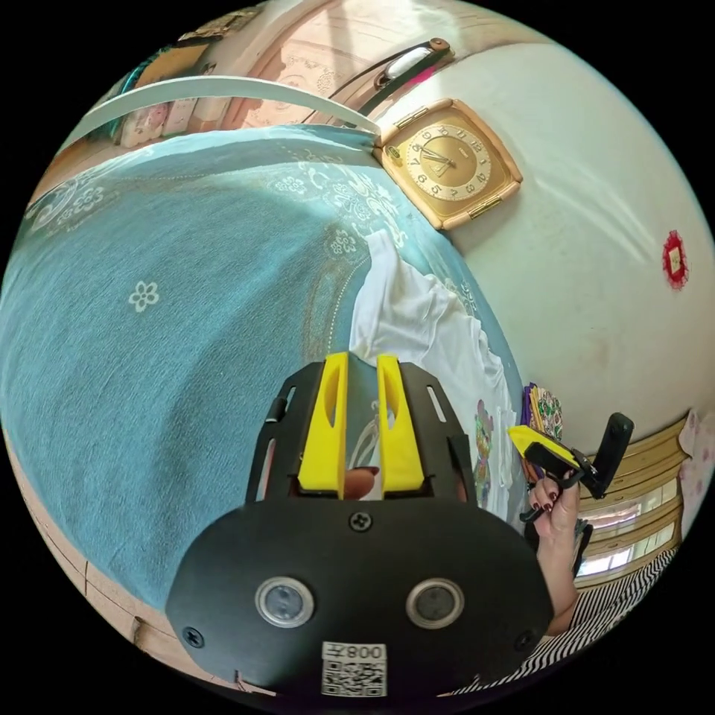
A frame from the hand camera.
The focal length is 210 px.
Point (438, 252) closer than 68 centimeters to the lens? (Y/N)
Y.

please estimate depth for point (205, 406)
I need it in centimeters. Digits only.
11.1

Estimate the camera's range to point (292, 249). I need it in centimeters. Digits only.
19.1

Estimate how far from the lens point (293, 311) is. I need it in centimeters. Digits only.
17.8

